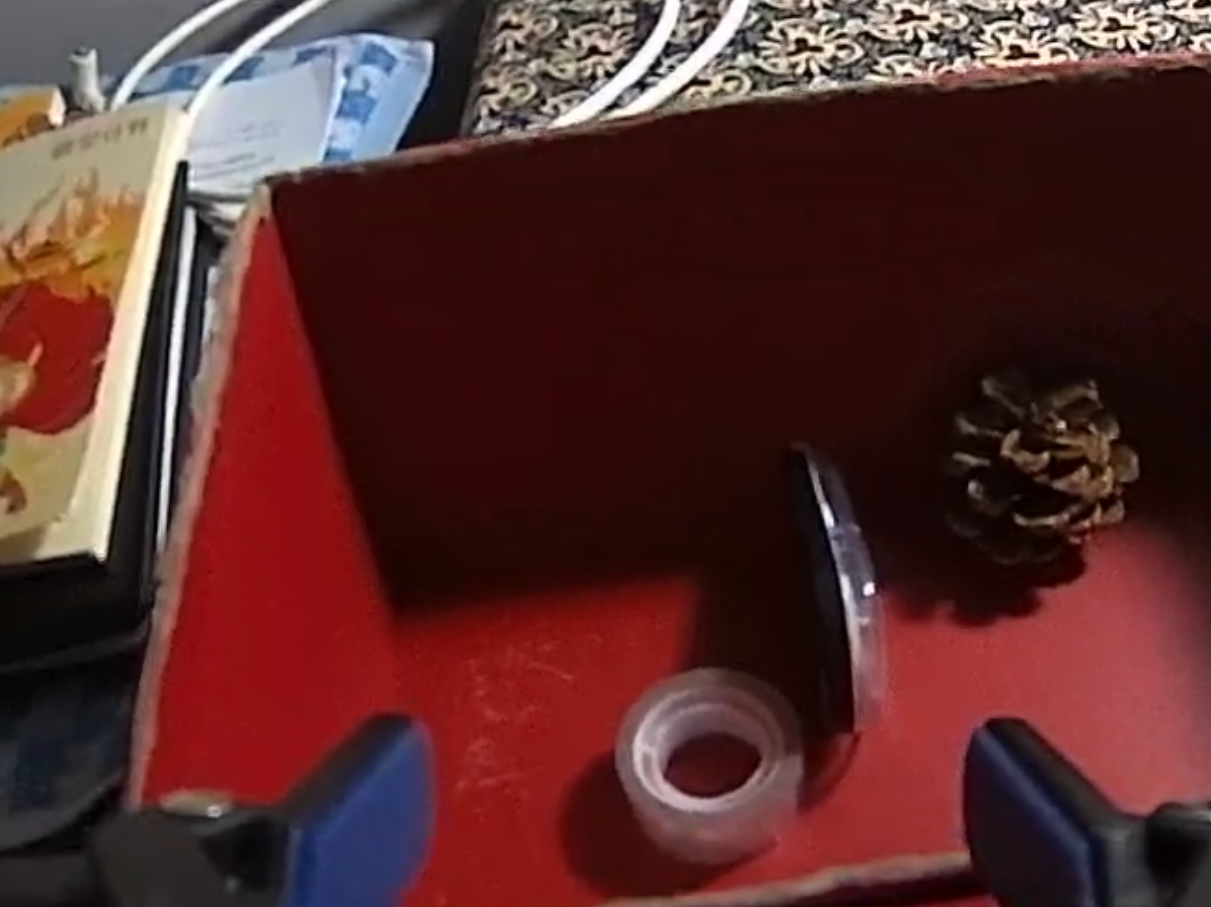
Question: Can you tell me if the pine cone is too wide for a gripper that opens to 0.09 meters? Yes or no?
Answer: no

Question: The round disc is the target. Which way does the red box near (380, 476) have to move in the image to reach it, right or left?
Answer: right

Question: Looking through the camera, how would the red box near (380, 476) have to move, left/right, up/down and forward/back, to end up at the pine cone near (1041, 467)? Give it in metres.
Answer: right: 0.163 meters, up: 0.003 meters and back: 0.019 meters

